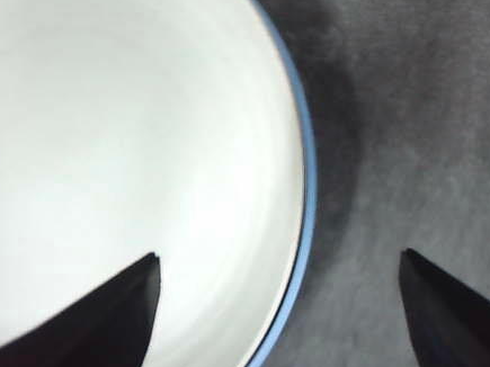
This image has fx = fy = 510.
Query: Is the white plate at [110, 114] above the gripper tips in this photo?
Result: Yep.
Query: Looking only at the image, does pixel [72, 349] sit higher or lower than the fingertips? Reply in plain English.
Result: Pixel [72, 349] is lower in the image.
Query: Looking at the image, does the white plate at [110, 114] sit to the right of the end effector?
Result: nope
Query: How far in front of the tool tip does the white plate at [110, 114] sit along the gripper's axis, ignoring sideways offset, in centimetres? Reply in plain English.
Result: The approach depth from the fingertips to the white plate at [110, 114] is about 9.9cm.
